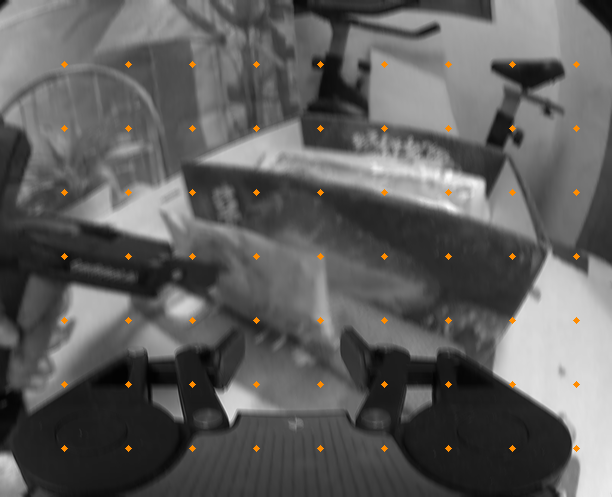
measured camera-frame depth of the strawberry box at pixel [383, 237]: 0.17 meters
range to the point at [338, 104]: 0.86 meters
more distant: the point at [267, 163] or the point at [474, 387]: the point at [267, 163]
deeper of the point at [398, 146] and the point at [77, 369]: the point at [398, 146]
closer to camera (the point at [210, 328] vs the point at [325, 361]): the point at [325, 361]
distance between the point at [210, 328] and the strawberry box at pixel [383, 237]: 0.18 meters
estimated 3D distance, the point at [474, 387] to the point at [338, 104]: 0.99 meters
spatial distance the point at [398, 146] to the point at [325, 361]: 0.28 meters
